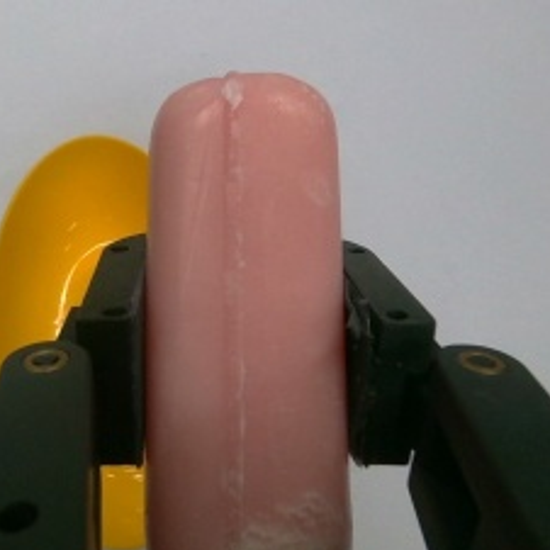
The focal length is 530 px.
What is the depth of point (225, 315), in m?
0.08
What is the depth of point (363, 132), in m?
0.25
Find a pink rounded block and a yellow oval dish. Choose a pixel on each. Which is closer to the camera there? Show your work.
Pink rounded block: pixel (247, 522), depth: about 7.3 cm
Yellow oval dish: pixel (76, 210), depth: about 18.5 cm
Comparison: 7.3 < 18.5
Closer: pink rounded block
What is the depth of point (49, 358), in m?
0.08
